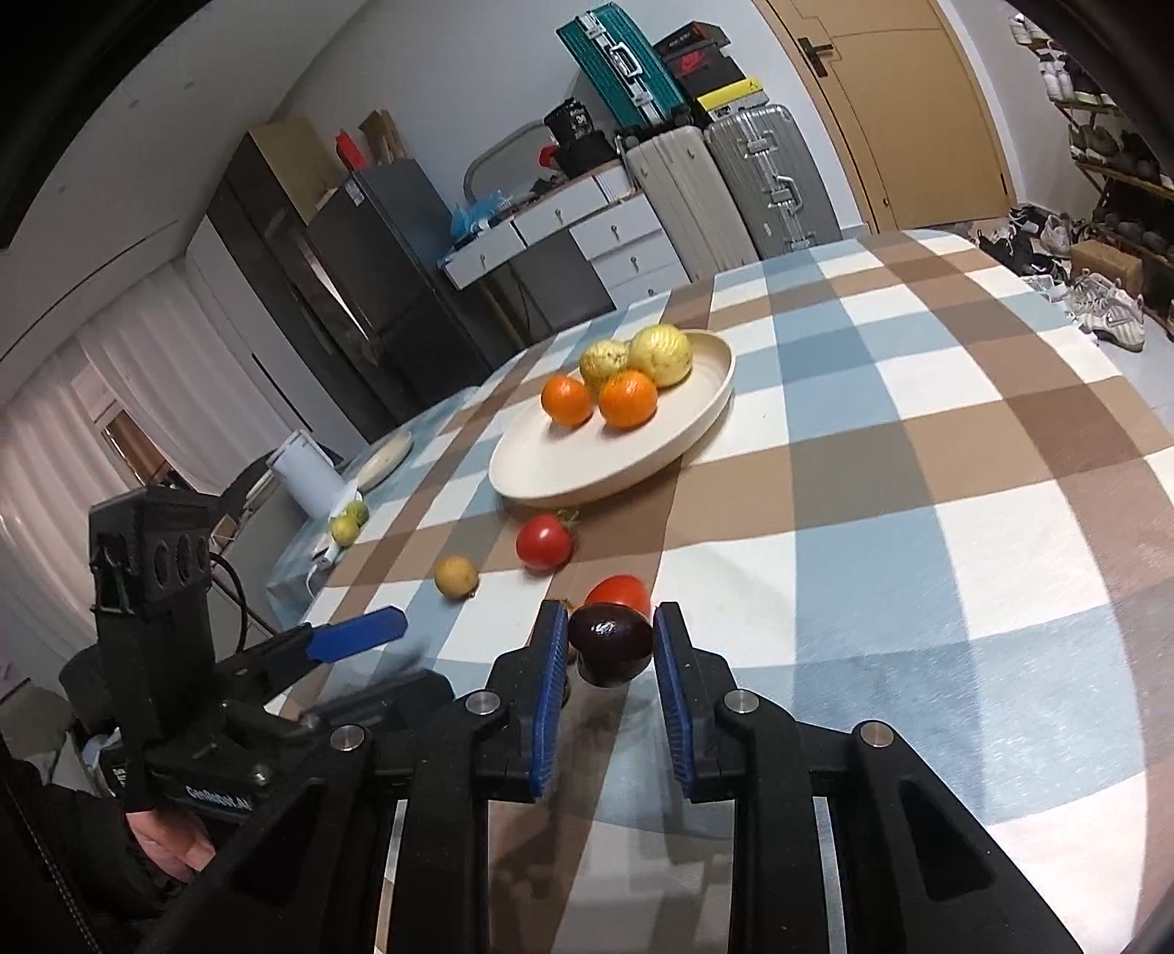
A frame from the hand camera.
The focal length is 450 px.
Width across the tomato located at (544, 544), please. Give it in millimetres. Roughly 32 mm.
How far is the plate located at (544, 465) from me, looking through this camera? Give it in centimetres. Roughly 34.4 cm.
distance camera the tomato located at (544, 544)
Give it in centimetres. Roughly 23.7 cm.
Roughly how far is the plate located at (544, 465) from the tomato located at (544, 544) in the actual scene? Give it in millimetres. Roughly 119 mm.
